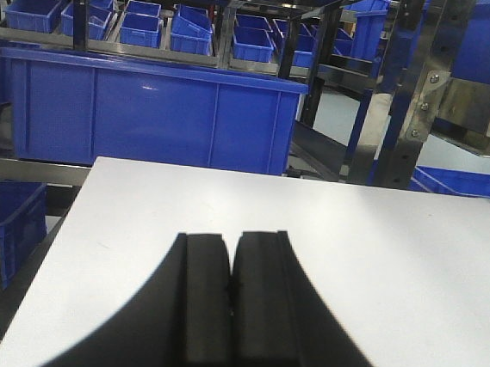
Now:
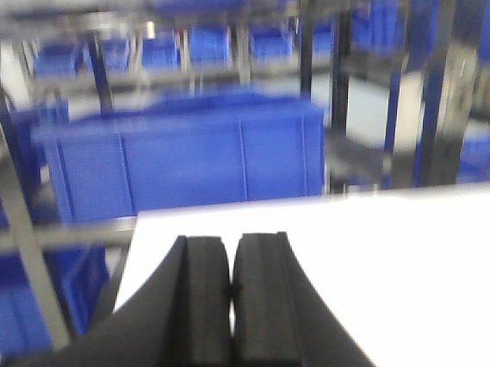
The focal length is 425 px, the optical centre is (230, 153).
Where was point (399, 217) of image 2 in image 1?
[353, 202]
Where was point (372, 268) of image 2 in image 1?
[321, 238]
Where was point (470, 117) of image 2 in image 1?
[431, 130]
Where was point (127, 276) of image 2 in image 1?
[76, 204]
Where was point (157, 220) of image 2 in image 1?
[116, 162]
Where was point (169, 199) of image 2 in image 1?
[130, 149]
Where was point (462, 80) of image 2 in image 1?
[432, 91]
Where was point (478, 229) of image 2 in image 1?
[424, 225]
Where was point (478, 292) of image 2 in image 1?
[417, 273]
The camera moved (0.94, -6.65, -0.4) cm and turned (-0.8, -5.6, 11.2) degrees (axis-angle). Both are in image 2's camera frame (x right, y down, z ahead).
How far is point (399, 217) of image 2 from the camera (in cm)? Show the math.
In image 1: (353, 202)
Lens distortion: small
With the camera's turn undone = (353, 202) rotated by (0.8, 5.6, -11.2) degrees = (406, 168)
Parallax in y = 168 − 217 = -49 px
Pixels from centre = 168 − 153 = 15 px
Depth = (focal length × move down − pixels from centre × move ahead) / parallax = (425 × (-6.65) − 15 × (-0.4)) / (-49) = (-2826.25 − (-6)) / (-49) = -2820.25 / (-49) = 57.6 cm
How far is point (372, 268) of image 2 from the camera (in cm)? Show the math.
In image 1: (321, 238)
Lens distortion: small
With the camera's turn undone = (321, 238) rotated by (0.8, 5.6, -11.2) degrees = (380, 210)
Parallax in y = 210 − 268 = -58 px
Pixels from centre = 210 − 153 = 57 px
Depth = (focal length × move down − pixels from centre × move ahead) / parallax = (425 × (-6.65) − 57 × (-0.4)) / (-58) = (-2826.25 − (-22.8)) / (-58) = -2803.45 / (-58) = 48.3 cm
